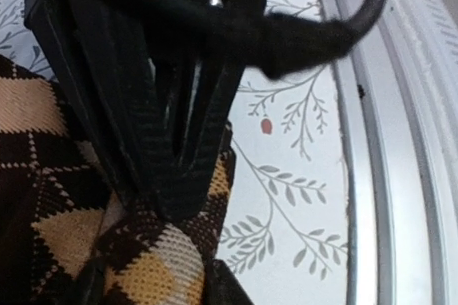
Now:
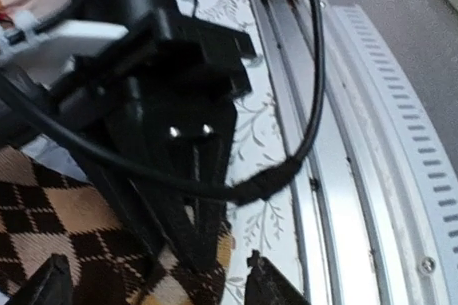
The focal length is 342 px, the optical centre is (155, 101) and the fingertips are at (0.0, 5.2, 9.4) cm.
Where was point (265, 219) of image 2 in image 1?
[307, 109]
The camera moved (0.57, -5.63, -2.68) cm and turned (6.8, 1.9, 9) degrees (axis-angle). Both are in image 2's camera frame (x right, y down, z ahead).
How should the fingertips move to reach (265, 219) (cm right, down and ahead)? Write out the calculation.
In image 1: (307, 109)
Lens distortion: too large to triangulate
Depth by eye ≈ 17.9 cm
Right of the camera ≈ 6.2 cm
Down from the camera ≈ 6.7 cm
From the fingertips = (right, down, depth) - fingertips = (6.2, 6.7, 17.9) - (0.0, 5.2, 9.4) = (6.2, 1.5, 8.5) cm
Would the fingertips close on that exact spot? no
